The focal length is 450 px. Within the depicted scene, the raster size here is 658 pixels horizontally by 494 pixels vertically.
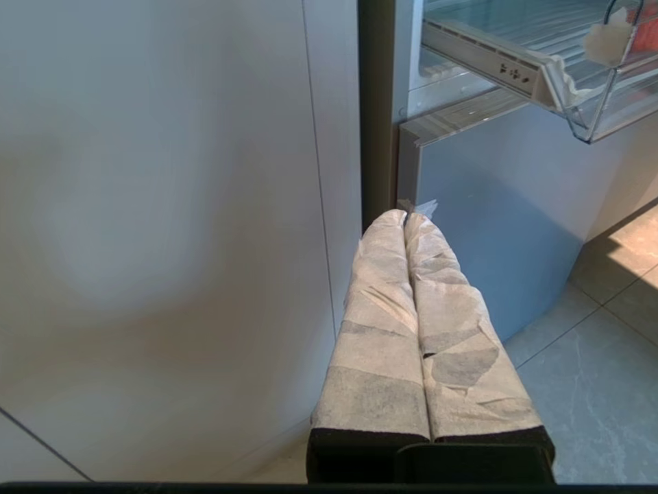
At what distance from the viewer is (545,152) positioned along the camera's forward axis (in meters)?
0.742

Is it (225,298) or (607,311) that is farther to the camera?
(607,311)

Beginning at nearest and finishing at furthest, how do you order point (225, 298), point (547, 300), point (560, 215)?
point (225, 298), point (560, 215), point (547, 300)

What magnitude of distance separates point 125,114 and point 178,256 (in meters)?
0.189

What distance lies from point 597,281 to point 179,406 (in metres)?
1.249

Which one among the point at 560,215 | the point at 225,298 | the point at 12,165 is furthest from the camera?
the point at 560,215

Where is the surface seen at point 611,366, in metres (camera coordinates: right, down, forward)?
(0.759, 0.321, 1.170)

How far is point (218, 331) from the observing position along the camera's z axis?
70.1cm

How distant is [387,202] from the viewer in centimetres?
69.4

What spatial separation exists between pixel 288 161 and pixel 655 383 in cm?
115.7

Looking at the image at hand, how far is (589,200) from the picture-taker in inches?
38.47

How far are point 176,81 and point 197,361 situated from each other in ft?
1.416

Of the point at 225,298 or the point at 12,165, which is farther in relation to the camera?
the point at 225,298

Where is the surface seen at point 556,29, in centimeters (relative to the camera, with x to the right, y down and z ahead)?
(36.0, -34.6, 69.9)

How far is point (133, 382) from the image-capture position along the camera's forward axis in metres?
0.669

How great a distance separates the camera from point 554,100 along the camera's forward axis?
0.464 metres

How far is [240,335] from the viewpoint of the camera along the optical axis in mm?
734

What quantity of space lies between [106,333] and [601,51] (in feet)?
2.075

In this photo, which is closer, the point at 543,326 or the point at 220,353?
the point at 220,353

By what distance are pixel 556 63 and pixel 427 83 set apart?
182 millimetres

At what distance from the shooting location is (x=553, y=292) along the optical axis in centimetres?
120.1

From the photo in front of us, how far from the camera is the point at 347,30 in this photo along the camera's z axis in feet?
1.698

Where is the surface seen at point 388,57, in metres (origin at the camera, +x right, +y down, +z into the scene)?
(0.072, -0.233, 0.556)
